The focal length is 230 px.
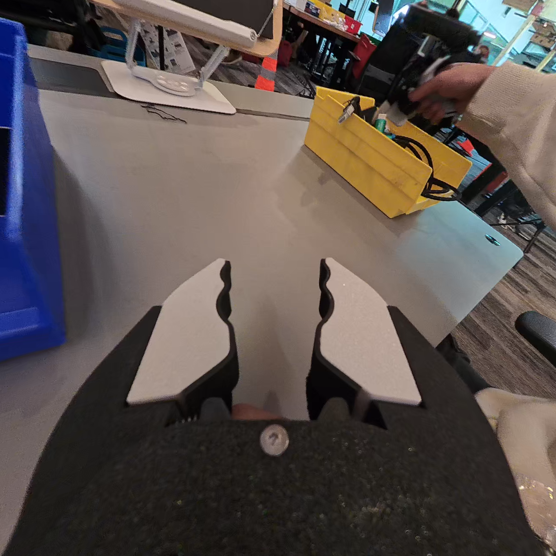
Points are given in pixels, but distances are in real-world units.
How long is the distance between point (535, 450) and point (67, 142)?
2.073ft

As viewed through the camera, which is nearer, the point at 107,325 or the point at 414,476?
the point at 414,476

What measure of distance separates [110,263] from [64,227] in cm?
6.1

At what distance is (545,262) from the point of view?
94.17 inches

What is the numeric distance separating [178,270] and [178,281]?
0.01 meters

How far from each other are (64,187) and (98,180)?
3.2 cm

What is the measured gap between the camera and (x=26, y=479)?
4.87 inches

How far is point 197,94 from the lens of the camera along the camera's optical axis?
50.4 cm

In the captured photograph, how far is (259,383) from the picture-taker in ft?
0.62

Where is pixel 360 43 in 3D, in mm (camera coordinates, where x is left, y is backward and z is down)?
(-849, -2404, -2413)

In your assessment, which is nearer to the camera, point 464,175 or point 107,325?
point 107,325

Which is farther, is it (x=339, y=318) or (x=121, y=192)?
(x=121, y=192)

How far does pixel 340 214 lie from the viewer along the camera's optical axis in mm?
390

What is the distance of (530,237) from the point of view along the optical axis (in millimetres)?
2693

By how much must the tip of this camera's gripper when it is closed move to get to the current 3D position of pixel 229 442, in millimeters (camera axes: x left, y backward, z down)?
(9, 95, 44)

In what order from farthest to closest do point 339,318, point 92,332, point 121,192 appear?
point 121,192 > point 92,332 > point 339,318

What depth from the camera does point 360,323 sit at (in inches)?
3.27

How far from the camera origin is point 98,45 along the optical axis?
1.58 metres

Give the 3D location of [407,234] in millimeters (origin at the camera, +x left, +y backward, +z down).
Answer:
(-233, -421, -78)

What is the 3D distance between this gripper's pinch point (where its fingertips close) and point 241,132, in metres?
0.43

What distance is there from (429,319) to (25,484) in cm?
37.6

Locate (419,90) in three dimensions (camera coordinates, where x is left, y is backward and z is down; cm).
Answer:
(-25.2, -41.6, -33.5)

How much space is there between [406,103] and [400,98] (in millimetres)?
16

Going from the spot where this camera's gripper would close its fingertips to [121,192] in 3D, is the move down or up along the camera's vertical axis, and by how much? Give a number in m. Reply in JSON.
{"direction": "up", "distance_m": 0.088}

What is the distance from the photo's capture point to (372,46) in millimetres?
2332

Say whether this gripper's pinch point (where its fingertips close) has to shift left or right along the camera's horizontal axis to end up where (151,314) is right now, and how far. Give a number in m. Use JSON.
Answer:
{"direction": "left", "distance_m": 0.046}

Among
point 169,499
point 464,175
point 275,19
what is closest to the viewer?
point 169,499
